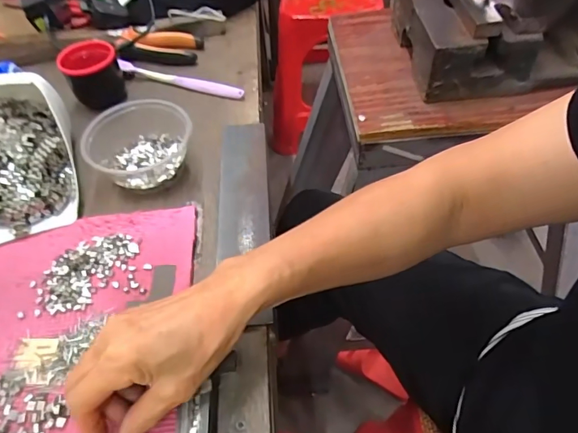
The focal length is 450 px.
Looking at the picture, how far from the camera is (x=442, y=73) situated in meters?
0.548

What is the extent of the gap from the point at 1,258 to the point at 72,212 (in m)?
0.073

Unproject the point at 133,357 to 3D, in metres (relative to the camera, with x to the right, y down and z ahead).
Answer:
(-0.093, 0.084, 0.268)

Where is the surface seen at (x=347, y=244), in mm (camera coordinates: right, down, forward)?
(43, 21, 334)

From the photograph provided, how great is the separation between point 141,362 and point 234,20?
542 mm

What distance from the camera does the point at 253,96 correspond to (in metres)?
0.563

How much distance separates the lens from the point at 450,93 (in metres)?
0.571

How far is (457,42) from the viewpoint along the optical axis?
0.530m

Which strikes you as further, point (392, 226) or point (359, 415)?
point (359, 415)

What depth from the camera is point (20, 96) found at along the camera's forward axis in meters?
0.486

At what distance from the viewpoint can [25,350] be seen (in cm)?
35.5

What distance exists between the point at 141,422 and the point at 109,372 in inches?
1.98

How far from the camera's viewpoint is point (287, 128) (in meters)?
1.416

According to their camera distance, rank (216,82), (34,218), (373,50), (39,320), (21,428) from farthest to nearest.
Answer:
(373,50)
(216,82)
(34,218)
(39,320)
(21,428)

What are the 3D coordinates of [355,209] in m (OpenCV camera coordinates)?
(0.051, -0.005, 0.349)

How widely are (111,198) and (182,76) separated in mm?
205

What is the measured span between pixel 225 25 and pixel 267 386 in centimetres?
51.4

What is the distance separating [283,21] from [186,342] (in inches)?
44.40

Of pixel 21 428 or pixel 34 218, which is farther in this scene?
pixel 34 218

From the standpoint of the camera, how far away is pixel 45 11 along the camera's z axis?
2.023 feet

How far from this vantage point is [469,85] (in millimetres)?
564

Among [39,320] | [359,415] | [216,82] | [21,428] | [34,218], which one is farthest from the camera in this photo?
[359,415]

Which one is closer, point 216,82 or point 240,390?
point 240,390
